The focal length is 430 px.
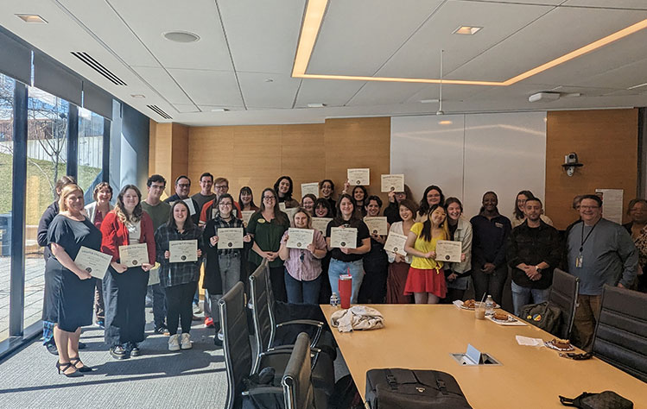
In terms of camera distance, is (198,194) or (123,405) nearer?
(123,405)

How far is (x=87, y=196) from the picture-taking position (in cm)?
618

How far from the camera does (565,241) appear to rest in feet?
15.4

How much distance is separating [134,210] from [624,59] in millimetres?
4781

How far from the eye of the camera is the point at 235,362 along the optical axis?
215 centimetres

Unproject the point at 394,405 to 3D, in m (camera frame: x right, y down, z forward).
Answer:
(0.26, 0.73, 1.56)

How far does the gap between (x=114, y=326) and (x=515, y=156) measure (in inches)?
226

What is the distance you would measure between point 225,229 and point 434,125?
3717 mm

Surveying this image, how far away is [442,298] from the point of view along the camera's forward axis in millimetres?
4816

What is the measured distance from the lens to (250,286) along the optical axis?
272cm

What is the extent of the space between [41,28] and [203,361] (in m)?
3.16

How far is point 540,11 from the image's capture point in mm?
2820

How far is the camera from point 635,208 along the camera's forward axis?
5.02 metres

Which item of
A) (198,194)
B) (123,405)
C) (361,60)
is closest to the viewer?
(123,405)

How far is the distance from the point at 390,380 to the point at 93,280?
3210mm

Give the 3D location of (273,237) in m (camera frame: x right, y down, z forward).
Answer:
(-0.55, 0.37, 4.76)

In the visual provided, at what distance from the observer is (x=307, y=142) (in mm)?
7996

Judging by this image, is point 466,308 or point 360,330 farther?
point 466,308

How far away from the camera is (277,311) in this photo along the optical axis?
4.04m

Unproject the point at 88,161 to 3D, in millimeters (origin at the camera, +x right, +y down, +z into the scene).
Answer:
(-3315, -603, 6105)

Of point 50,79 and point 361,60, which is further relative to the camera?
point 50,79

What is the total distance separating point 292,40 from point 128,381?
10.5 ft

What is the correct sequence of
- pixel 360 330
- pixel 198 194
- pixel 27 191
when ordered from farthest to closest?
pixel 198 194
pixel 27 191
pixel 360 330
